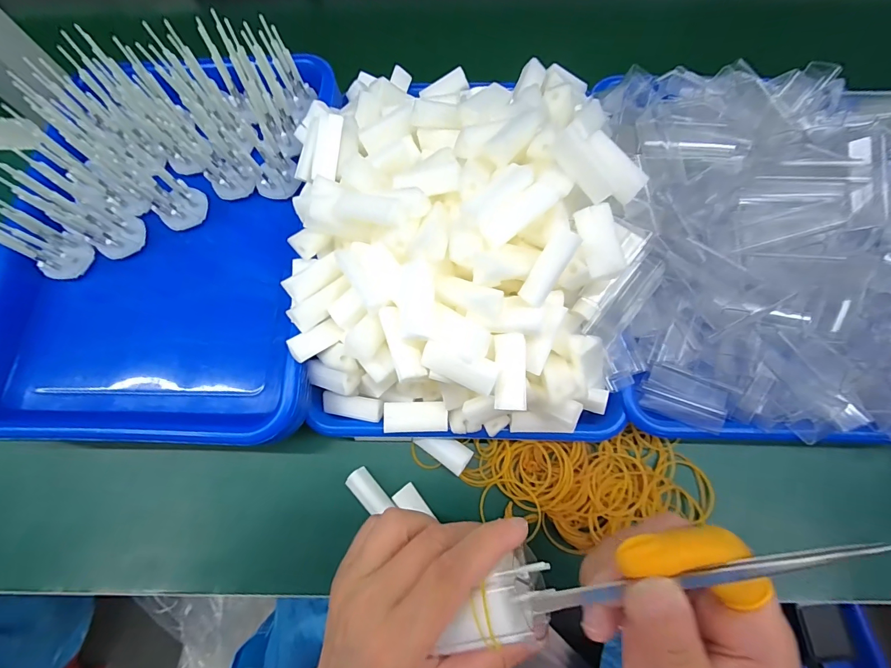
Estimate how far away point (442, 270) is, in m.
0.22
